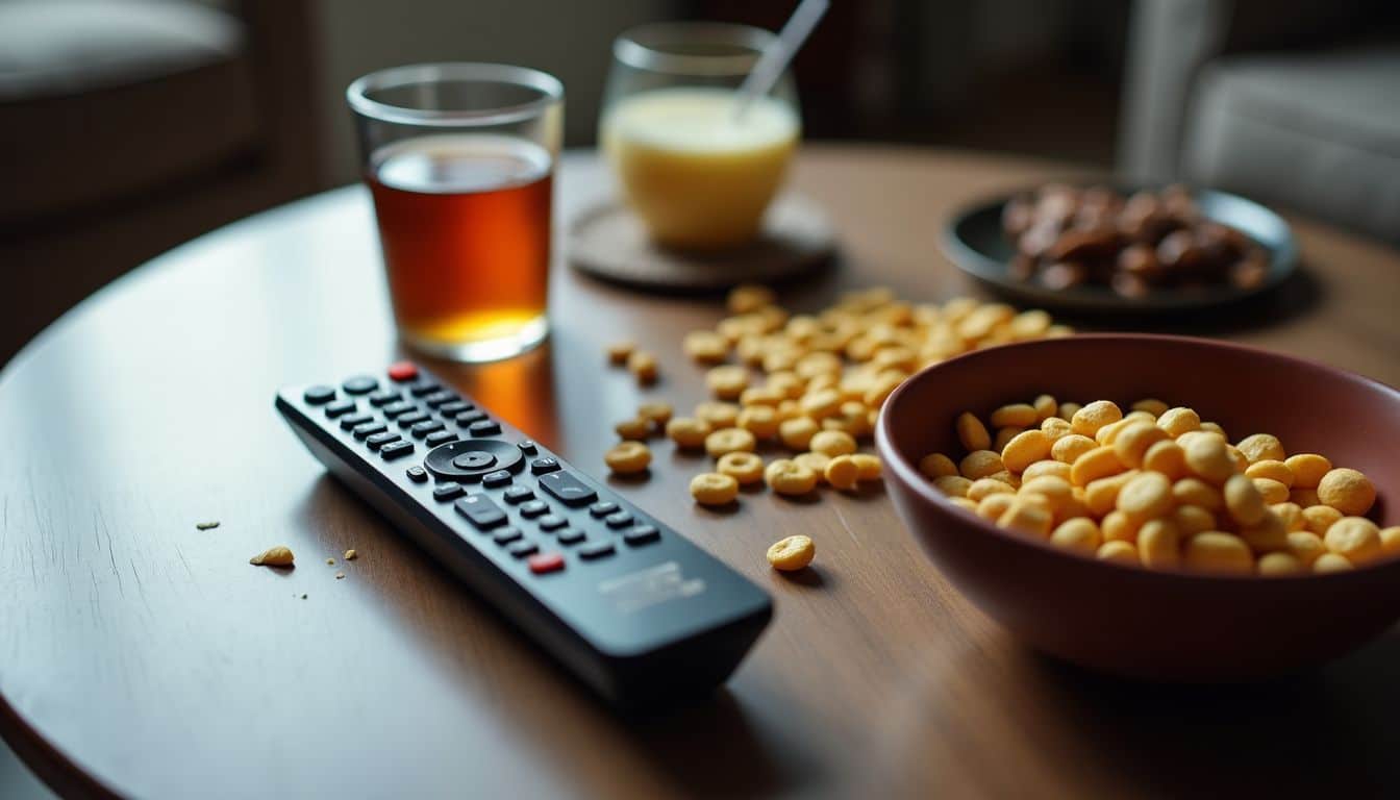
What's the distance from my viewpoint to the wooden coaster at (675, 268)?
778 millimeters
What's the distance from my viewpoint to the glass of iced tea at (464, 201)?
677 millimeters
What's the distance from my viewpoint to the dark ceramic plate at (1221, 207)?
819 millimeters
